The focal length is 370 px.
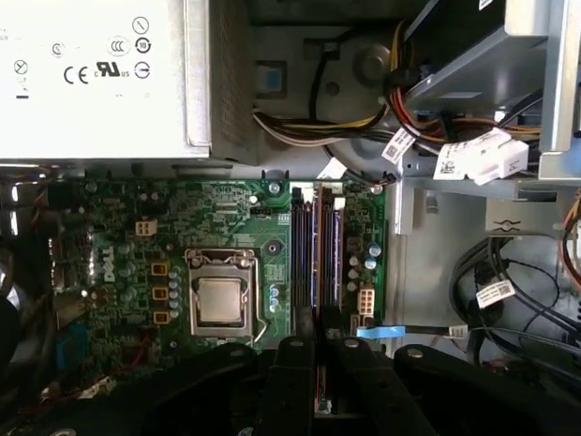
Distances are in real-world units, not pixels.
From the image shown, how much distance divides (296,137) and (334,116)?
1.38 inches

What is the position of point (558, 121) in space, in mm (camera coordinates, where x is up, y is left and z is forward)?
(29, -81, 111)

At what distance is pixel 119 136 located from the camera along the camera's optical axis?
120mm

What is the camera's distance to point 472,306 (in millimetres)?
279

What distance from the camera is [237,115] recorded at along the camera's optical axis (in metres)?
0.18

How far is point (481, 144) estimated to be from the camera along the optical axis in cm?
14.6

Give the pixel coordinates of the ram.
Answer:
(318,263)

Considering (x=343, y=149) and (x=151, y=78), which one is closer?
(x=151, y=78)

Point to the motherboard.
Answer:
[129,263]

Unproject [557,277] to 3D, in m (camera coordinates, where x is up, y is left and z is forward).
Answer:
(-0.045, -0.203, 0.280)

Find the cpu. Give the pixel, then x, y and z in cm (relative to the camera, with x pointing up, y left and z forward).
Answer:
(219, 302), at (-6.1, 5.2, 26.9)

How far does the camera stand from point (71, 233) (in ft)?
0.88

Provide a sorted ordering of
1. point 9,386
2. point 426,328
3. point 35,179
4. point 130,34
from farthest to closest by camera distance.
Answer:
point 426,328
point 35,179
point 9,386
point 130,34

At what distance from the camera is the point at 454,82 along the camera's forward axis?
170 millimetres

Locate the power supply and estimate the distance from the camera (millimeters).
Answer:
(92, 76), 117 millimeters

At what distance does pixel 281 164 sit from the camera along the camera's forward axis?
270 mm

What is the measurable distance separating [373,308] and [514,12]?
0.643 feet

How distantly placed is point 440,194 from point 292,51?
15.1 cm

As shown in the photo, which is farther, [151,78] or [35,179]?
[35,179]

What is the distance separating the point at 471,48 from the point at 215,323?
9.04 inches

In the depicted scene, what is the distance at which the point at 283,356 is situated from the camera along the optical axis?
110 millimetres
